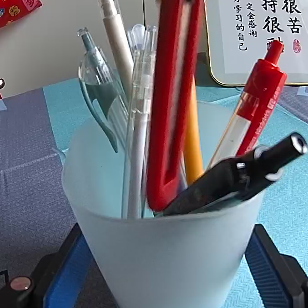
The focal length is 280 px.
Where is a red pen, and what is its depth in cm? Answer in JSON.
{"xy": [257, 105], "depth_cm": 9.2}
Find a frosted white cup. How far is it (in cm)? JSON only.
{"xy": [171, 260], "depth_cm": 8.4}
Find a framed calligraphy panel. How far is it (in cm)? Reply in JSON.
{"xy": [271, 14], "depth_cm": 33.7}
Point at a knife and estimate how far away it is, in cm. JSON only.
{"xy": [171, 64], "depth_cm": 7.0}
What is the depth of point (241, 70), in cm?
35.0
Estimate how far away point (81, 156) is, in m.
0.103
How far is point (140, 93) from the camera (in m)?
0.098
